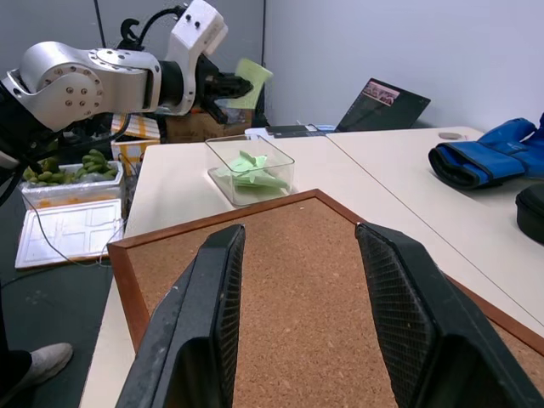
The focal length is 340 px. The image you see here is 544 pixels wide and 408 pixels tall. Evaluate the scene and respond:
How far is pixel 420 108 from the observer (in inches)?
37.12

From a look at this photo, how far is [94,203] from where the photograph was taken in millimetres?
1628

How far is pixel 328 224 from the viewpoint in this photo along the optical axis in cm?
41.8

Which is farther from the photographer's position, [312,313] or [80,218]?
[80,218]

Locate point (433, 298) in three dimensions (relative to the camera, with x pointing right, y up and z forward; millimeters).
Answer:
(31, -18, 62)

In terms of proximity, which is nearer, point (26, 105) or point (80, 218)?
point (26, 105)

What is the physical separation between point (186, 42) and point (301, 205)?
9.60 inches

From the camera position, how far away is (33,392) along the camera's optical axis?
3.122ft

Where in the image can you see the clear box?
(250, 170)

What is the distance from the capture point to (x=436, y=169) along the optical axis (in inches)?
22.90

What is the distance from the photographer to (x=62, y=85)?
29.1 cm

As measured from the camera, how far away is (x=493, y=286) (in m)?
0.34

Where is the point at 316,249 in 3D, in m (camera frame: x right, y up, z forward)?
(0.054, -0.052, 0.373)

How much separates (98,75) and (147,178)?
27.9cm

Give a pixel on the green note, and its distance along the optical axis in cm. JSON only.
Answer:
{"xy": [257, 72], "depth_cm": 41.1}

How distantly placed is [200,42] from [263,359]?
0.31m

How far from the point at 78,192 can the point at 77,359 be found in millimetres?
805

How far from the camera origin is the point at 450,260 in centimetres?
37.9
